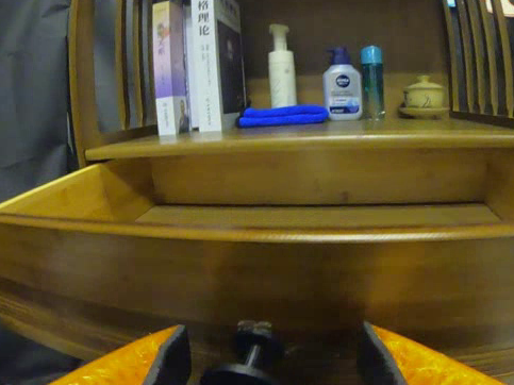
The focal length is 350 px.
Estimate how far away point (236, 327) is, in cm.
15.7
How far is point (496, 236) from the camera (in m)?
0.121
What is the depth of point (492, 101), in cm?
41.2
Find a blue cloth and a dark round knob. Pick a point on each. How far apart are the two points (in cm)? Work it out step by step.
Blue cloth: at (307, 113), depth ≈ 51.0 cm
Dark round knob: at (254, 344), depth ≈ 14.6 cm
Difference in the image plane ≈ 22.6 cm
Depth difference = 51.0 - 14.6 = 36.4 cm
Straight-line distance = sqrt(difference in the image plane^2 + depth difference^2) = sqrt(22.6^2 + 36.4^2) = 42.8 cm
